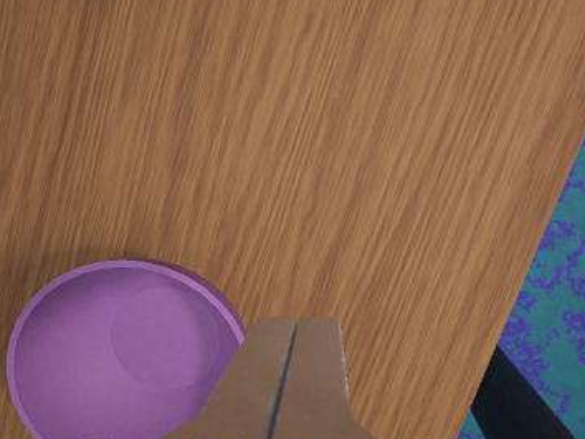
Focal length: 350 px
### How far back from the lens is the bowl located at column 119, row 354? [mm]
About 206 mm.

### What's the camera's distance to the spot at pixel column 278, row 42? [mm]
Around 166 mm.

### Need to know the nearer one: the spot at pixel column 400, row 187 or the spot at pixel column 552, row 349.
It looks like the spot at pixel column 400, row 187 is nearer.

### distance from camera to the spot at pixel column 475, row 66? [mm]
Approximately 156 mm.

